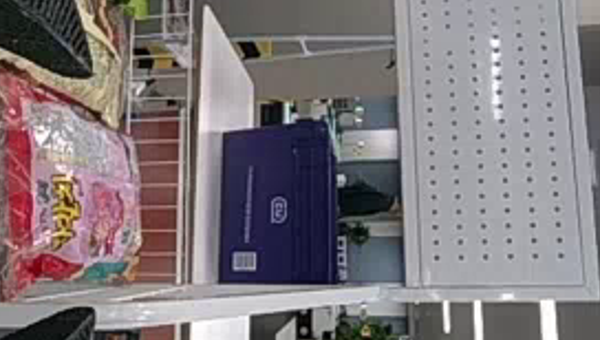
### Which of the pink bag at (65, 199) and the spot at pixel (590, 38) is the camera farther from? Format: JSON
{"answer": "spot at pixel (590, 38)"}

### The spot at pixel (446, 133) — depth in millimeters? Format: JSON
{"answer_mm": 527}

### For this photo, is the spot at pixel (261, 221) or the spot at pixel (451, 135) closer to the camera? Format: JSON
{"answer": "spot at pixel (451, 135)"}

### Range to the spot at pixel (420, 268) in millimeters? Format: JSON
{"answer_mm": 507}

